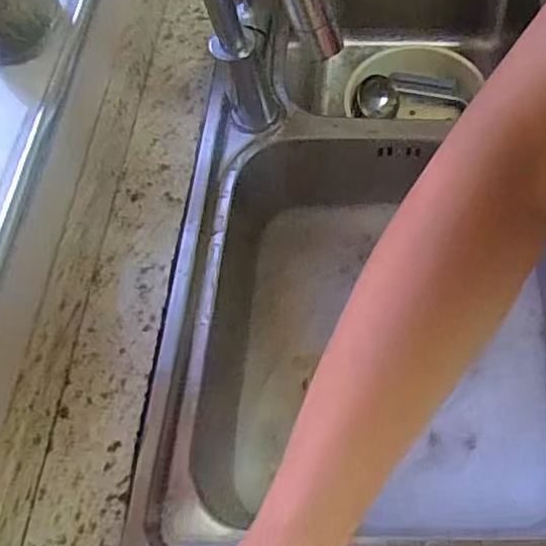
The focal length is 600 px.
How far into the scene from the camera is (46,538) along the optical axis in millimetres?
502

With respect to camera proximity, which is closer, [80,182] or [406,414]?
[406,414]

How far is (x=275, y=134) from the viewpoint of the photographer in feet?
2.02

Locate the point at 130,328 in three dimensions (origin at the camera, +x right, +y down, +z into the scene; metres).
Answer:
(-0.115, 0.043, 0.554)

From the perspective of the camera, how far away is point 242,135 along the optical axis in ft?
2.04

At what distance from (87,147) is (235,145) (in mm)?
136

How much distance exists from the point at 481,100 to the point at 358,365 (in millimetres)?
130

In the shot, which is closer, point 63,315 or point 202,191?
point 63,315

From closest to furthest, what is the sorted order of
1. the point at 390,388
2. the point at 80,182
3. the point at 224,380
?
the point at 390,388, the point at 80,182, the point at 224,380

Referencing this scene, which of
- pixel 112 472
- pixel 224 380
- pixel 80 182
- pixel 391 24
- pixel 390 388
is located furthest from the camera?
pixel 391 24

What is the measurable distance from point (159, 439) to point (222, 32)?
337 mm

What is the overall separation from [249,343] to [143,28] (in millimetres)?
358

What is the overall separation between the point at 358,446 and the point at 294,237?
1.505 feet

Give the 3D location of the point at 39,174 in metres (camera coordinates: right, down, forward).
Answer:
(-0.191, -0.087, 0.543)

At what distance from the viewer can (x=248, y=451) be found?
0.63 m

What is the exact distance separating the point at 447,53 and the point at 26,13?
0.51 m

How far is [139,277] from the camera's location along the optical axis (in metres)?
0.57

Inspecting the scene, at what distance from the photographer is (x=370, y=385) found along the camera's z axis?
26.5 centimetres

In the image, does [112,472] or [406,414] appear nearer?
[406,414]

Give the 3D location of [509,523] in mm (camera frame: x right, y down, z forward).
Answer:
(217, 226, 558)

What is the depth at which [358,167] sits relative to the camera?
0.75 m

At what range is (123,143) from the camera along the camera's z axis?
60.9 cm

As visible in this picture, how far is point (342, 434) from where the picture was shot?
26.2 centimetres
